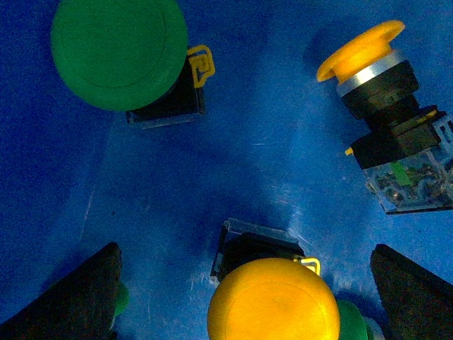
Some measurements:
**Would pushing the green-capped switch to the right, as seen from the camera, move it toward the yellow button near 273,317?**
yes

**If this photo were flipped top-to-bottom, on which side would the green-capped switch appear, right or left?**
left

